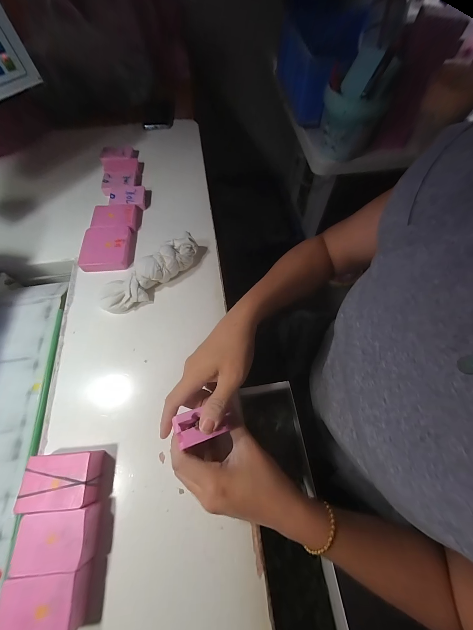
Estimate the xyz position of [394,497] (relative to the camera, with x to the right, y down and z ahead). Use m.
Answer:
(0.152, 0.175, 0.233)

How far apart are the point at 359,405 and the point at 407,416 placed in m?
0.048

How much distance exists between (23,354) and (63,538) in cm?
24.2

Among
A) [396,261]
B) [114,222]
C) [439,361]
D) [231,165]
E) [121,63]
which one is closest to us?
[439,361]

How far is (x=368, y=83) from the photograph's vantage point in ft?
1.355

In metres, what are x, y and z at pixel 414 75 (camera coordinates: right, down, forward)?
(0.312, -0.422, 0.426)

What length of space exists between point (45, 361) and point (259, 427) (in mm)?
334

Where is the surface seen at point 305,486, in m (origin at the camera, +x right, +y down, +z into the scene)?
(0.102, 0.255, 0.361)

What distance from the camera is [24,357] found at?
0.352 m

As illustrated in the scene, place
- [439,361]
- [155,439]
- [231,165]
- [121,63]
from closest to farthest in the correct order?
[439,361] → [155,439] → [121,63] → [231,165]

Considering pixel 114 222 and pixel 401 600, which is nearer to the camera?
pixel 401 600

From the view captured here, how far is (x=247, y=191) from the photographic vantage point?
127.9cm

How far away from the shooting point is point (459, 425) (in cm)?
19.8

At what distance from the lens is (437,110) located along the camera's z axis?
49.8 centimetres

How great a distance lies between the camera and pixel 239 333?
0.863 feet

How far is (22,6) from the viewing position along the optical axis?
0.554 metres

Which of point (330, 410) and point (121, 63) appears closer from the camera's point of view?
point (330, 410)

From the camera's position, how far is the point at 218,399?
0.796 ft

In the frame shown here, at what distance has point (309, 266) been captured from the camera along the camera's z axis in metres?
0.349

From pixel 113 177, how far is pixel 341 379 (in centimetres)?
59.7

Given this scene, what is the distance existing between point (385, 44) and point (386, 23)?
28mm

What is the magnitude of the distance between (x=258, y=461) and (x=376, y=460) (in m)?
0.119

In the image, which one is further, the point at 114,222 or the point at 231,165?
the point at 231,165
